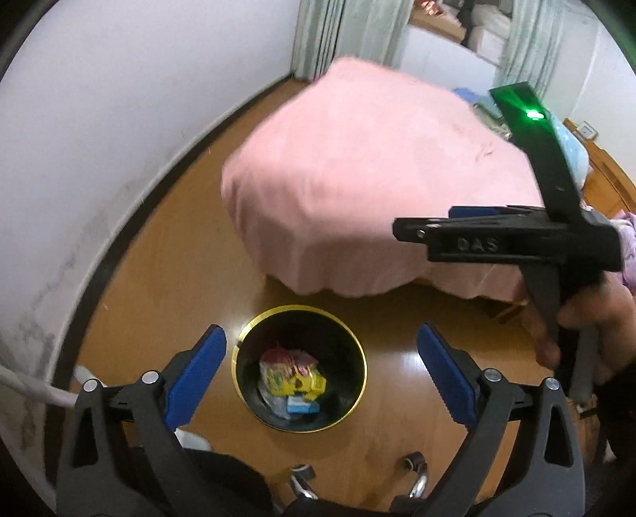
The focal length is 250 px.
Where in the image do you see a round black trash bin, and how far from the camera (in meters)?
[299, 368], 0.492 meters

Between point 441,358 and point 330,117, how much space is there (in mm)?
676

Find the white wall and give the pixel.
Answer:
[99, 138]

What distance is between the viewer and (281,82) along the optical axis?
194.1 cm

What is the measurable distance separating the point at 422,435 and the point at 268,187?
2.454 ft

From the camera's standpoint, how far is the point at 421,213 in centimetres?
40.7

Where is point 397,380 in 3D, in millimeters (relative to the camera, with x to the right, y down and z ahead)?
(225, 352, 614)

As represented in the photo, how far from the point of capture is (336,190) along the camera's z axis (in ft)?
1.35

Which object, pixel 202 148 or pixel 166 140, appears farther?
pixel 202 148

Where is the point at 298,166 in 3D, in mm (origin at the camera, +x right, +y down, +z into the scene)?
(-37, -167, 425)

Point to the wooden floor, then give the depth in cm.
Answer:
(397, 397), 58.6 cm

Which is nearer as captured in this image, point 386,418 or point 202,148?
point 386,418

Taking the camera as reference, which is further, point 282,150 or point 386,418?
point 386,418

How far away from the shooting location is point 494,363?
66.9 centimetres

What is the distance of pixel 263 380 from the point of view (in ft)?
1.60

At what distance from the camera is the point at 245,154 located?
1.443 feet

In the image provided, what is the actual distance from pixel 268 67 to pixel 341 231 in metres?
1.90

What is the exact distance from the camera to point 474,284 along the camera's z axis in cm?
50.8

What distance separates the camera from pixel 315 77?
6.892ft

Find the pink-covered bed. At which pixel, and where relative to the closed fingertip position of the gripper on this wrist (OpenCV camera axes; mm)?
[358,179], offset (74, -180, 305)

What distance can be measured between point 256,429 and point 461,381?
1.970 feet
